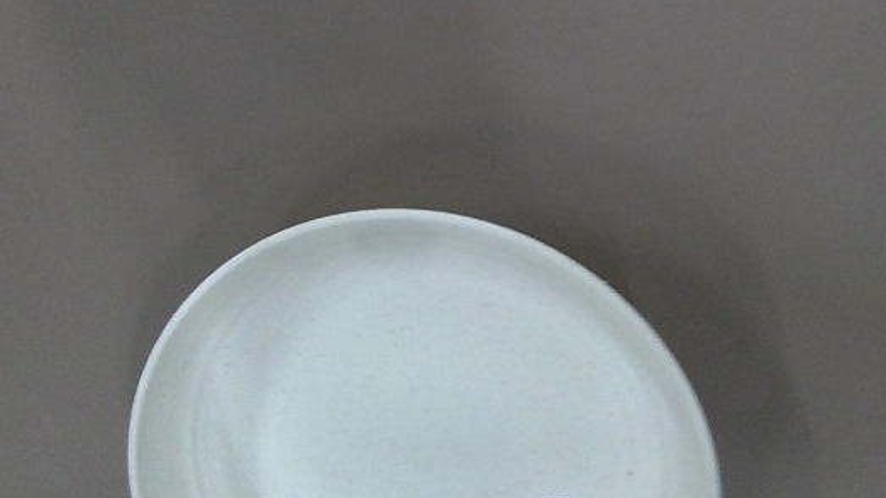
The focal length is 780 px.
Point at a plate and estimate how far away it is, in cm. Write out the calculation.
Location: (371, 412)
Opposite edges: (136, 394), (695, 394)
Apparent size = 695 − 136 = 559 px
Actual size ≈ 18.6 cm
Distance from the camera = focal length × actual size ÷ apparent size = 780 × 18.6 ÷ 559 = 26.0 cm
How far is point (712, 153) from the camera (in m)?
0.250
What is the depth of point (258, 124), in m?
0.259
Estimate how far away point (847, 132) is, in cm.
24.8
